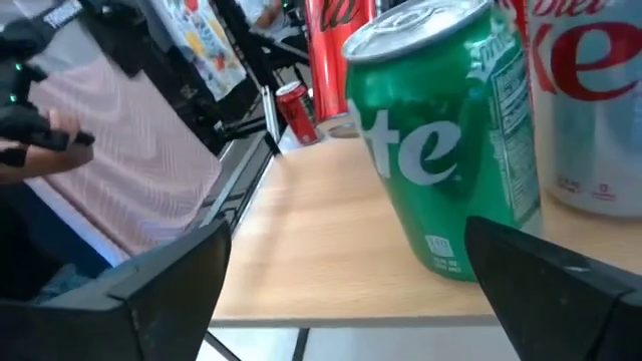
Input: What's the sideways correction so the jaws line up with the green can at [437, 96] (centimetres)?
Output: right by 2.9 centimetres
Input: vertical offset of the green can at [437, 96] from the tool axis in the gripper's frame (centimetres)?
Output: up by 4.3 centimetres
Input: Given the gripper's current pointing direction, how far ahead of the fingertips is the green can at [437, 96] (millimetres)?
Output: 14 millimetres
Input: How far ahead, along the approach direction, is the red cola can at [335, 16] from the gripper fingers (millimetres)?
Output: 144 millimetres
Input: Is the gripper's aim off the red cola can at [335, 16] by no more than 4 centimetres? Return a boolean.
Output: false
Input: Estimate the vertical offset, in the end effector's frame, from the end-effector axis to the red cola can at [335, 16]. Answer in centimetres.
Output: up by 8.1 centimetres
